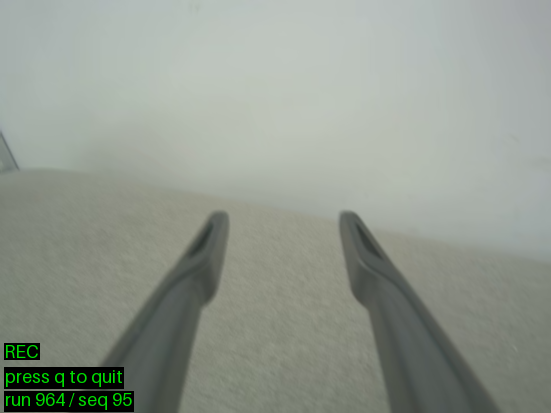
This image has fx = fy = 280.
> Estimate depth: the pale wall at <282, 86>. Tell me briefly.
Around 448 millimeters.
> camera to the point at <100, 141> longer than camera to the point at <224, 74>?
Yes.
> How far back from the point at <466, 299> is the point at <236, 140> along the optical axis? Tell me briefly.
276 millimeters farther.
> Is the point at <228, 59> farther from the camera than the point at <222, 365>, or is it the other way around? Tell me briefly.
That's the point at <228, 59>.
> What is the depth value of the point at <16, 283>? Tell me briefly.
The point at <16, 283> sits about 259 millimeters away.
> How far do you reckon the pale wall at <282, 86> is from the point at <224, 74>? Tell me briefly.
I get 104 millimeters.
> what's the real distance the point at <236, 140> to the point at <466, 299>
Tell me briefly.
~424 millimeters
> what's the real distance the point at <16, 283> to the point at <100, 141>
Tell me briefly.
Around 479 millimeters.
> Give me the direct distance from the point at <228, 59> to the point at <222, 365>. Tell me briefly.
Around 439 millimeters, point to point.
